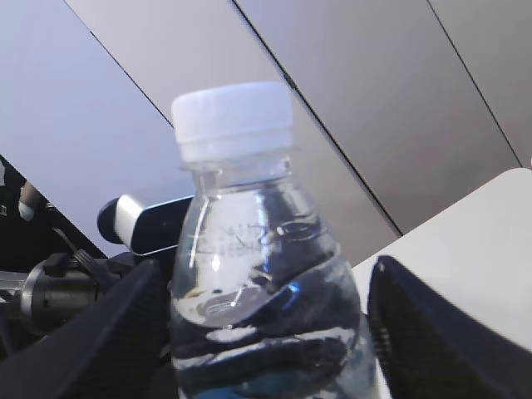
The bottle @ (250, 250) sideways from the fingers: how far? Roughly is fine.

left: 4 millimeters

